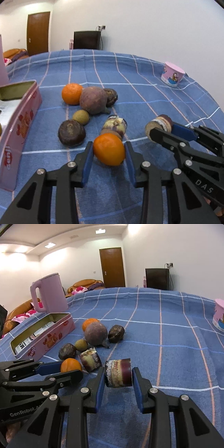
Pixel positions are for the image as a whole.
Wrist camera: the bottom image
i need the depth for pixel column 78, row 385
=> 14.5 cm
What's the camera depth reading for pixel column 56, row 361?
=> 14.9 cm
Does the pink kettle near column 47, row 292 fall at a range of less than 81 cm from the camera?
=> yes
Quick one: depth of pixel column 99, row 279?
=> 388.6 cm
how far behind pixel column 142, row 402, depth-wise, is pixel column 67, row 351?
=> 12.3 cm
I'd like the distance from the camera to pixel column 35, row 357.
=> 20.1 cm
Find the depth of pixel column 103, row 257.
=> 340.0 cm
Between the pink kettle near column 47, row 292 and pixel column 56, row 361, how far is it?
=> 43.2 cm
